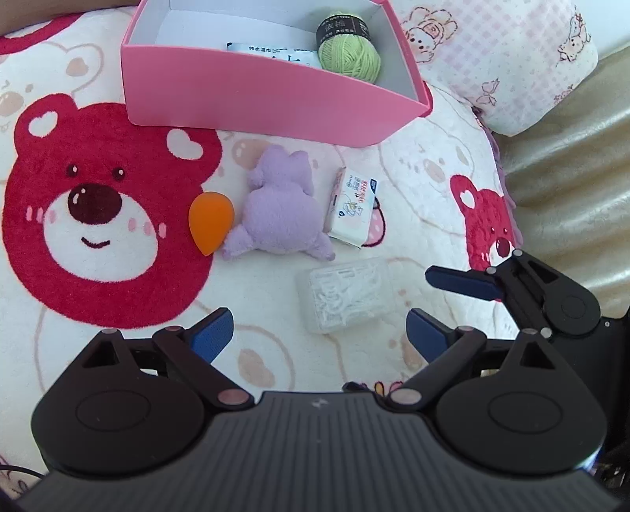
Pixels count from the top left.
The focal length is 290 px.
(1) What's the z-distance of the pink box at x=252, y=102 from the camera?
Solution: 23.6 centimetres.
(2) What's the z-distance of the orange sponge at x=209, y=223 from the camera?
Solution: 23.0 centimetres.
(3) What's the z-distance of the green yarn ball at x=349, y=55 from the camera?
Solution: 29.5 centimetres.
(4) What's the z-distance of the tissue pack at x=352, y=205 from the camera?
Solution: 30.6 centimetres.
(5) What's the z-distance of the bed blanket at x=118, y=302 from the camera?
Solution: 19.8 centimetres.
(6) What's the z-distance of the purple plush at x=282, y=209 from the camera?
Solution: 25.0 centimetres.
